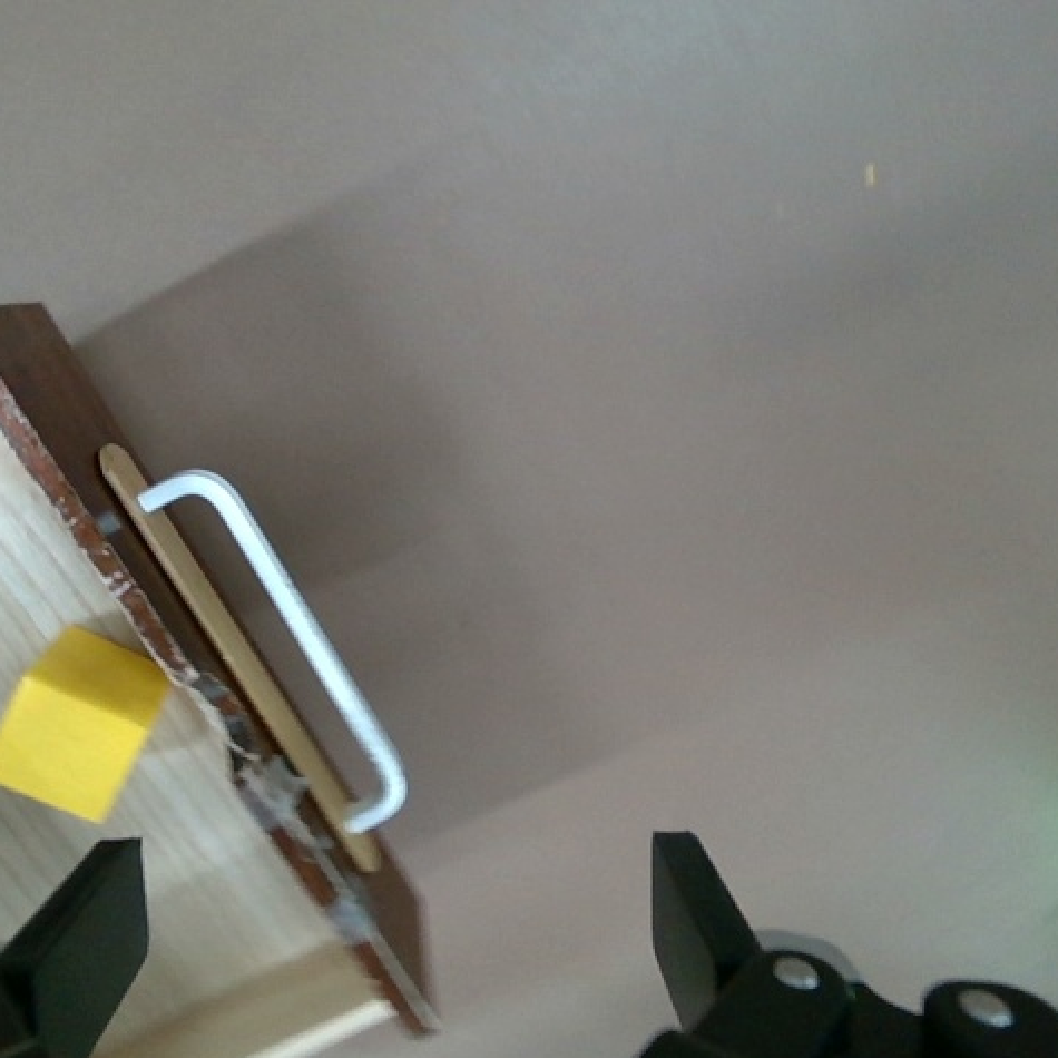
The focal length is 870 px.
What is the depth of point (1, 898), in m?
0.390
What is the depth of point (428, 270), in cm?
42.7
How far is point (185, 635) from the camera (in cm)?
30.2
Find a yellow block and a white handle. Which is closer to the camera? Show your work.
Yellow block: at (81, 713), depth: about 31.3 cm
White handle: at (368, 814), depth: about 35.9 cm
Comparison: 31.3 < 35.9
Closer to the camera: yellow block
